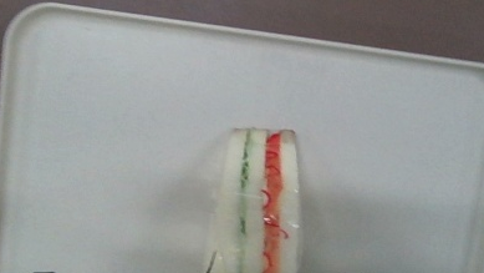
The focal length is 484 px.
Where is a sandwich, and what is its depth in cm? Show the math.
Location: (255, 238)
Endpoints: (208, 227), (301, 241)
Size in the image = √((301 − 208)² + (241 − 227)²) = 94 px
Real size ≈ 6.1 cm
Depth = focal length × real size ÷ size in the image = 484 × 6.1 ÷ 94 = 31.4 cm
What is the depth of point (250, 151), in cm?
33.7
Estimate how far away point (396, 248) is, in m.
0.371
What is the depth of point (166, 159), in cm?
36.3
